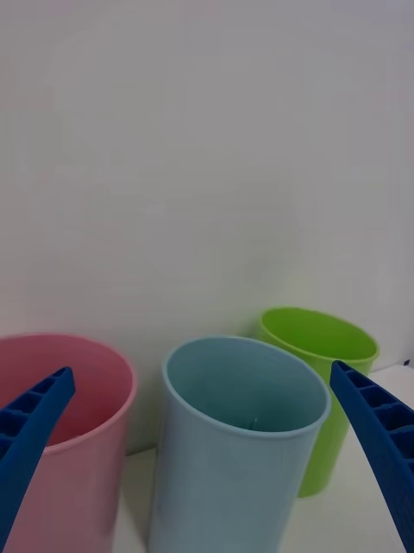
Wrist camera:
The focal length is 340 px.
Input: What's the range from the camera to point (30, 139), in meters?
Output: 0.305 m
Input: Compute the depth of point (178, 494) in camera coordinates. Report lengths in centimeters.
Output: 30.2 cm
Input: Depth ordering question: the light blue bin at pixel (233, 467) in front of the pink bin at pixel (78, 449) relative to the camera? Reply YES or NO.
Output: NO
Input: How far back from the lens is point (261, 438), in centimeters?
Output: 26.2 cm
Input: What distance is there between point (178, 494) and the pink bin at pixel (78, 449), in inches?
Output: 4.8 in
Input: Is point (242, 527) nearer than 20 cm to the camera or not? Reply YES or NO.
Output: NO
